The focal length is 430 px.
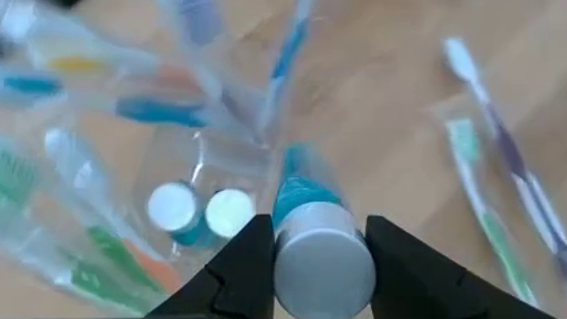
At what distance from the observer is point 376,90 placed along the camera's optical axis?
315 millimetres

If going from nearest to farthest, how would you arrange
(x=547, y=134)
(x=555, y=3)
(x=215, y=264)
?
(x=215, y=264) < (x=547, y=134) < (x=555, y=3)

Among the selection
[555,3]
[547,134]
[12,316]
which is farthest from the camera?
[555,3]

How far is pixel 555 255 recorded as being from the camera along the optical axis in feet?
0.93

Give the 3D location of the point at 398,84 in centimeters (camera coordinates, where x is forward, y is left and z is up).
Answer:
(31.6, -8.4, 5.5)

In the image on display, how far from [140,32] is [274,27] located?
10.2cm

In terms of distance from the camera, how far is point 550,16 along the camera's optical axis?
32.7 cm

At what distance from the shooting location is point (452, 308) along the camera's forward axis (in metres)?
0.06

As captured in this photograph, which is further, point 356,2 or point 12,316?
point 356,2

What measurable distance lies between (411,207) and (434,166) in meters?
0.03

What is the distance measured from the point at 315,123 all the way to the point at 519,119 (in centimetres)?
14.6

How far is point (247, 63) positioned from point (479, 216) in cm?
19.5

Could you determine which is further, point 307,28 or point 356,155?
point 307,28

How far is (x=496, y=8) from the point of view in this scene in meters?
0.33

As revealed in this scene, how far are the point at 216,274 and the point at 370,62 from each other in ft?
0.90

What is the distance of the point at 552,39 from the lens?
12.71 inches

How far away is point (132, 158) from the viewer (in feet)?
1.00

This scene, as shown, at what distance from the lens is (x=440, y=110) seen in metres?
0.31

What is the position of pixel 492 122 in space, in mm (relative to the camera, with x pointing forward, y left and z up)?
(297, -144, 26)

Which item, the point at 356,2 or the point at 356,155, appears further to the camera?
the point at 356,2

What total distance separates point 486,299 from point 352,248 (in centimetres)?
2.8

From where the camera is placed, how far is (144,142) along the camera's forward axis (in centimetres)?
30.9

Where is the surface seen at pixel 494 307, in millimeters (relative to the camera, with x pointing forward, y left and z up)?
(62, -30, -21)
